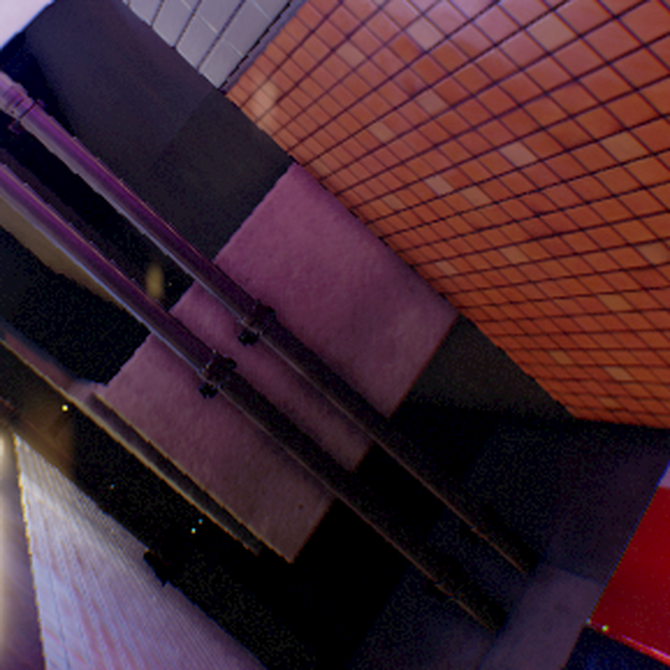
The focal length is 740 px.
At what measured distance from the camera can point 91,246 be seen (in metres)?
5.41

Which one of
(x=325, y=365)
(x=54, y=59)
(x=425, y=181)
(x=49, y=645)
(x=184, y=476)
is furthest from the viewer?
(x=54, y=59)

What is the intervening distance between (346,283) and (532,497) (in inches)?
101

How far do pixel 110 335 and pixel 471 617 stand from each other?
5565 millimetres

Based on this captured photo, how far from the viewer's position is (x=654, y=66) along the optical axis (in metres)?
3.68

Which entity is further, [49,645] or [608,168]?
[608,168]

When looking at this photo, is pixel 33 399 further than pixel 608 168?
Yes

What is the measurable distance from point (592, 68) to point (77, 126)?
7509 millimetres

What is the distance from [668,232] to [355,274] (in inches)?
108

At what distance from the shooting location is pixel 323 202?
6.69 m

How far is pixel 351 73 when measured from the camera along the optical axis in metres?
5.01

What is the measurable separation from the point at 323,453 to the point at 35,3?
14.5 feet

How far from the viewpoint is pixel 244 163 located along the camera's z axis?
7270mm

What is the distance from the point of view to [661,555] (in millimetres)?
3203

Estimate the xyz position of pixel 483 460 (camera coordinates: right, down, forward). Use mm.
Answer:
(1436, 1197, 8391)

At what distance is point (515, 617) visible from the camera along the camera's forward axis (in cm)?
670

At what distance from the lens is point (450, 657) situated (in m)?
6.93

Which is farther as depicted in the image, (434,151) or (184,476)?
(184,476)

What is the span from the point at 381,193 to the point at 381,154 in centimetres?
56

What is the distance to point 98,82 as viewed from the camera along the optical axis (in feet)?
25.4

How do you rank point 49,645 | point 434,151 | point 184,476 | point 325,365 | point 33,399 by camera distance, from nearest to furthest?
point 49,645
point 434,151
point 325,365
point 184,476
point 33,399

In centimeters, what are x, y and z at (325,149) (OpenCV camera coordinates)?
(-9, -156, 611)

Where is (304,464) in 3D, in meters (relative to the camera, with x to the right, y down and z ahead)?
(-0.29, 0.97, 6.15)
